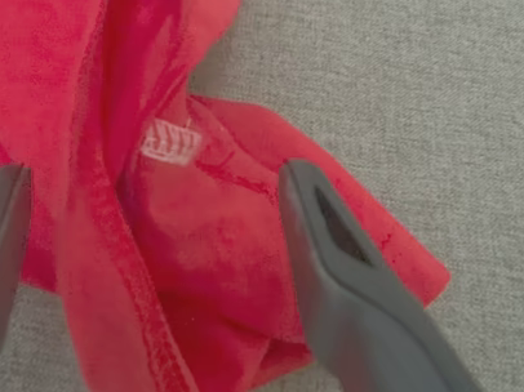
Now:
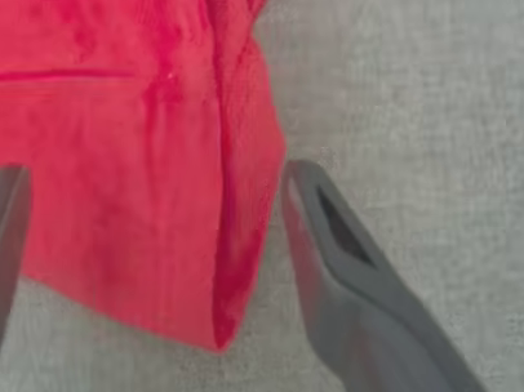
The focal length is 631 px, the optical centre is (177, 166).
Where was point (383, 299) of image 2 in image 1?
on the gripper
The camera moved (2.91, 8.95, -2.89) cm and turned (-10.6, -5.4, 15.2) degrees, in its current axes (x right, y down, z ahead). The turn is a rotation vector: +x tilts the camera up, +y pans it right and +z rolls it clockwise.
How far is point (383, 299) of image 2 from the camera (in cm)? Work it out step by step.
Match in image 1: it moves with the camera, so can't triangulate
Estimated depth ≈ 8.0 cm
